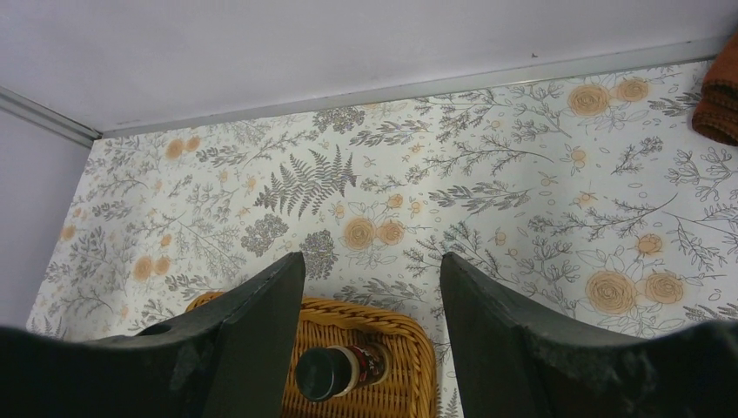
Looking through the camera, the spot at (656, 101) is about 37 centimeters away.
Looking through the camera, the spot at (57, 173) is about 71 centimeters away.
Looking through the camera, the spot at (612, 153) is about 37 centimeters away.
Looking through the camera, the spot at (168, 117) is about 66 centimeters away.
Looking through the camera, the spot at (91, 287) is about 60 centimeters away.
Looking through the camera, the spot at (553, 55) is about 43 centimeters away.
